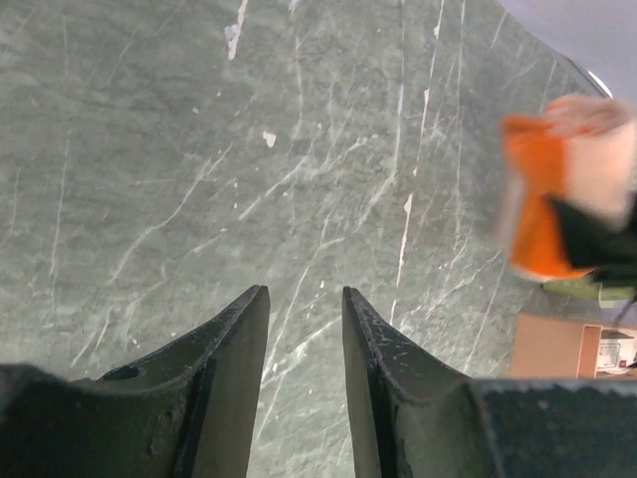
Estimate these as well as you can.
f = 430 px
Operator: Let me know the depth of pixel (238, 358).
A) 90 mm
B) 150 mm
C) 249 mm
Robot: A)
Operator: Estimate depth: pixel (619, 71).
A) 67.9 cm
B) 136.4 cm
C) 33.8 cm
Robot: A)
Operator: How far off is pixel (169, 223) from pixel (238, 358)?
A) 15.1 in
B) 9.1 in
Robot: B)
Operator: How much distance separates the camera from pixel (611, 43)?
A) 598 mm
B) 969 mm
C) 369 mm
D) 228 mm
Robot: A)
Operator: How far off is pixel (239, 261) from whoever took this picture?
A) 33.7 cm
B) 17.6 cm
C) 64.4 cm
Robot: A)
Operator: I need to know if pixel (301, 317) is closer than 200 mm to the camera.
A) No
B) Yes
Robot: A)
